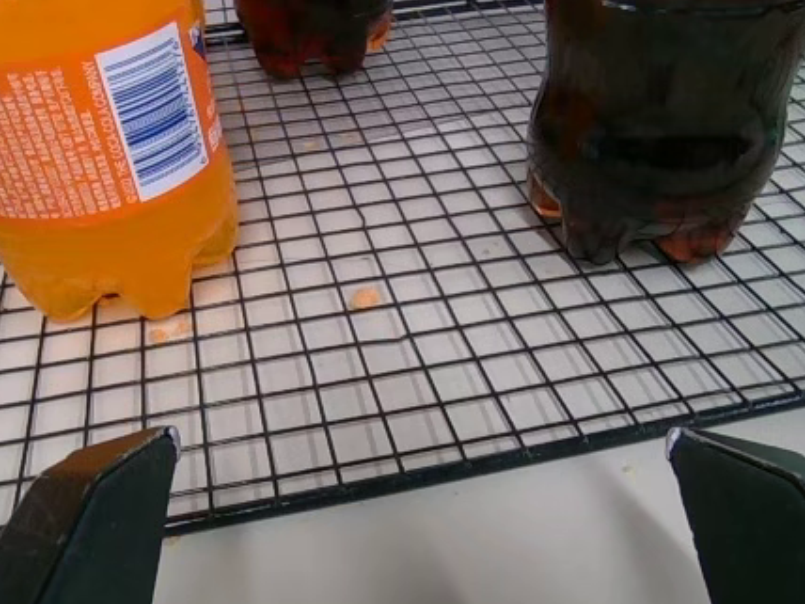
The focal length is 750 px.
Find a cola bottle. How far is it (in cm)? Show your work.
Pixel: (666, 115)
Edges: (531, 112), (787, 112)
Apparent span = 787 - 531 = 256 px
Physical span: about 5.9 cm
Depth = focal length * physical span / apparent span = 750 * 5.9 / 256 = 17.3 cm
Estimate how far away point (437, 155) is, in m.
0.255
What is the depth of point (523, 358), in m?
0.179
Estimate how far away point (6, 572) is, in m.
0.067
